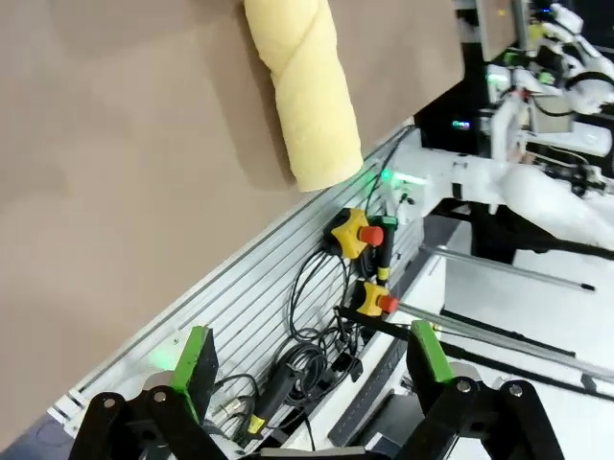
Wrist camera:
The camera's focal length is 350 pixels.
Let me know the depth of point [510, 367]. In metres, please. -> 0.490 metres
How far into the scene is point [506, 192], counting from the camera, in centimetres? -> 67.8 centimetres
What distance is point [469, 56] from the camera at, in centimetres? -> 146.6 centimetres
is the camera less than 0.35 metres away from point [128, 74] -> yes
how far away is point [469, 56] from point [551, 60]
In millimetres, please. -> 1054 millimetres
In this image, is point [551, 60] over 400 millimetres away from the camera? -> yes
